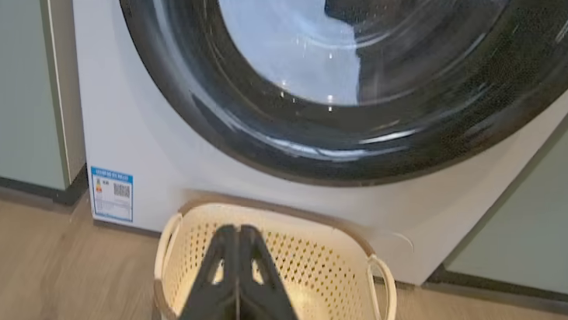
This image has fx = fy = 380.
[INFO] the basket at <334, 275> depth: 61.3 cm
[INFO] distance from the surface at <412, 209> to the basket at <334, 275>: 15.7 cm
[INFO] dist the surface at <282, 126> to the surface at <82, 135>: 32.6 cm
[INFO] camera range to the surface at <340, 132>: 48.0 cm
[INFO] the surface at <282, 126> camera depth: 47.8 cm
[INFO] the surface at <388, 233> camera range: 62.0 cm
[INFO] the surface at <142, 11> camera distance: 38.7 cm
